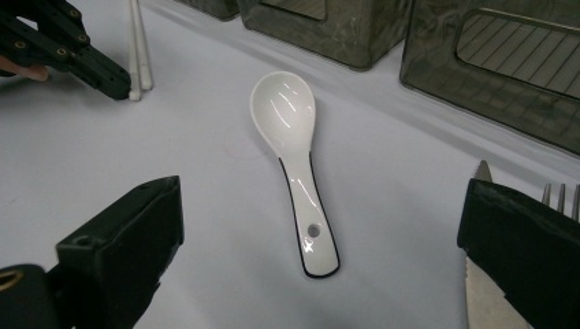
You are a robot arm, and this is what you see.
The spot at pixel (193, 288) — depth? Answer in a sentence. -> I'd say 14.2 cm.
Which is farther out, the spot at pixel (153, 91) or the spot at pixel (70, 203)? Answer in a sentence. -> That would be the spot at pixel (153, 91).
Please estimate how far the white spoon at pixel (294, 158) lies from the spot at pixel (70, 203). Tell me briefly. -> Looks like 14.6 cm.
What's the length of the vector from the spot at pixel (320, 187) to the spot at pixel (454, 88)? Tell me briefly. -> Approximately 10.6 cm.
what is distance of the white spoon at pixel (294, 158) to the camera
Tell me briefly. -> About 18.3 cm.
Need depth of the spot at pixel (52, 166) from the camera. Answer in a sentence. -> The depth is 21.2 cm.
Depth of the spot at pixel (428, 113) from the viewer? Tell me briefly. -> Close to 19.1 cm.
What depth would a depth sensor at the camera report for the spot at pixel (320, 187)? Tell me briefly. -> Maybe 16.8 cm.
